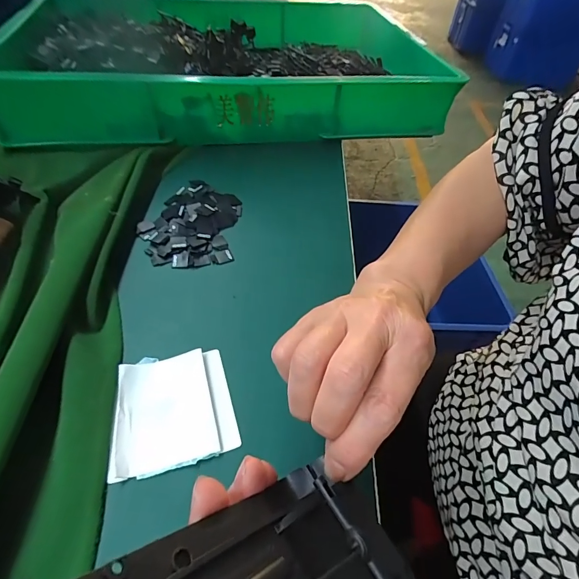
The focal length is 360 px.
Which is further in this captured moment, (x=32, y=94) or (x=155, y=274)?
(x=32, y=94)

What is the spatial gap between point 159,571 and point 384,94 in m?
0.463

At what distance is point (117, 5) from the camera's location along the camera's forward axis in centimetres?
58.5

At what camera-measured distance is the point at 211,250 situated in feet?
1.066

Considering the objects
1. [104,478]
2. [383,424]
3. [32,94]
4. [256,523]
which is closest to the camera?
[256,523]

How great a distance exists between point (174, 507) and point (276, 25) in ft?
2.605

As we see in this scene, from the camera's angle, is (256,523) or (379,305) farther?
(379,305)

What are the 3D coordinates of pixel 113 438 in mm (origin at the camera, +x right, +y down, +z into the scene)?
(-103, 87, 221)

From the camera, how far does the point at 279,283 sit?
0.319 m

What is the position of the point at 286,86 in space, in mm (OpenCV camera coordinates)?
(-3, -223, 388)

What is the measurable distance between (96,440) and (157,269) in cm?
13.9

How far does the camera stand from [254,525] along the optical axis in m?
0.133

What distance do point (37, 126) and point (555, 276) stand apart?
49.7 cm

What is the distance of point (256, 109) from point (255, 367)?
0.304 m

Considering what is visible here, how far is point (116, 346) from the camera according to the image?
25.7 centimetres

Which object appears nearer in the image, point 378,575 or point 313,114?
point 378,575

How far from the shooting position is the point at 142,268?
31.2 centimetres

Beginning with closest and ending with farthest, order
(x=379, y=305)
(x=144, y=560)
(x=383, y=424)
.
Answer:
(x=144, y=560), (x=383, y=424), (x=379, y=305)

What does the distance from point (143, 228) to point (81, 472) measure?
204 mm

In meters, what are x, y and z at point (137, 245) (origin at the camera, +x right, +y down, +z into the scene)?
(-0.136, -0.040, 0.329)

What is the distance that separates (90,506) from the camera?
0.200 metres

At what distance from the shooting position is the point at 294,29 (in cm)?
69.4

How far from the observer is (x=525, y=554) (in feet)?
0.798
